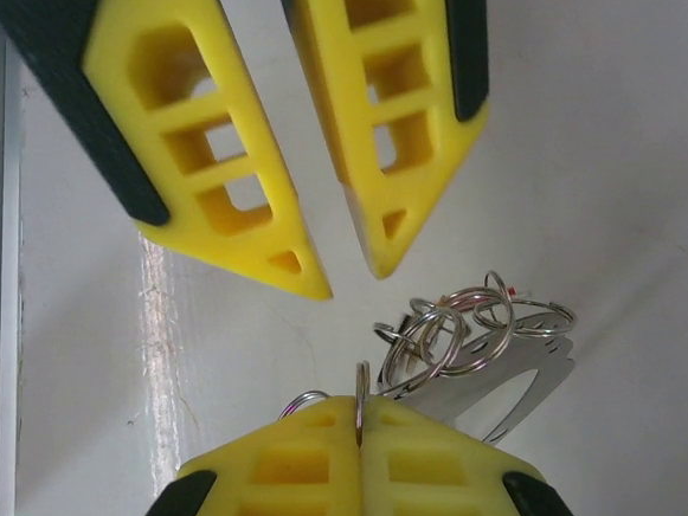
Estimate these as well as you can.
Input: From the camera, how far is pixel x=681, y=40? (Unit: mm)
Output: 260 mm
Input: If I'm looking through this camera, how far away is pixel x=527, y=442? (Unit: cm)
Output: 22.0 cm
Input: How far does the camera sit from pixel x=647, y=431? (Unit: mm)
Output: 220 mm
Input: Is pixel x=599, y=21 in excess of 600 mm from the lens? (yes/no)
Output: No
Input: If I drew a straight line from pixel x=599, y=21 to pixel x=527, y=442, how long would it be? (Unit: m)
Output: 0.237 m
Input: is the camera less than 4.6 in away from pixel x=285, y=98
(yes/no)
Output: No
